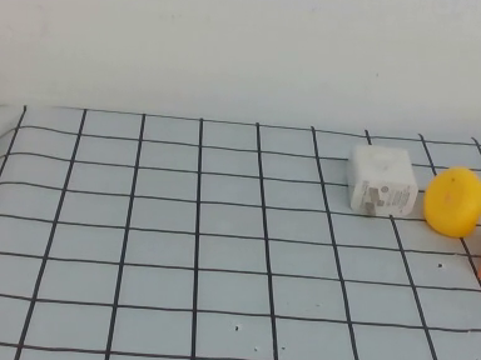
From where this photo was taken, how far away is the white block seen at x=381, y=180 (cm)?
55.4 cm
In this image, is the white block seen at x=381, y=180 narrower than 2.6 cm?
no
